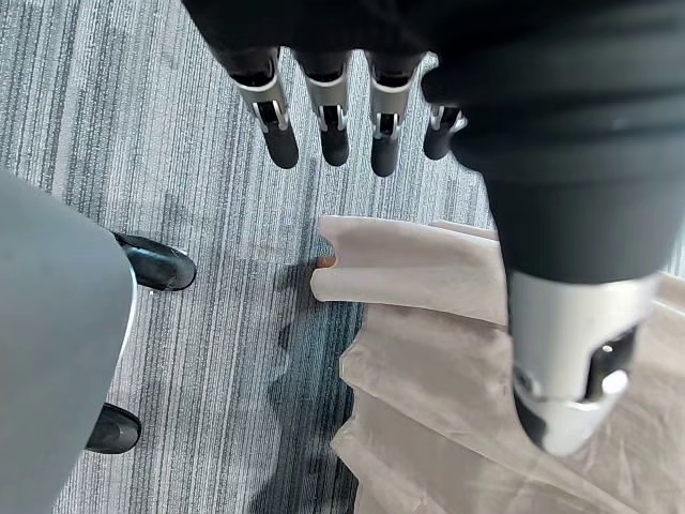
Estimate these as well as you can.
From where this photo was taken, how far away is the point at [520, 215]? Use m. Answer in JSON.

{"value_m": 0.061}

How far off is the point at [322, 437] from whoever took this picture? Use m. Answer in JSON.

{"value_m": 0.690}

Which is further into the scene, the point at [23, 169] or the point at [598, 395]? Answer in JSON.

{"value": "point at [23, 169]"}

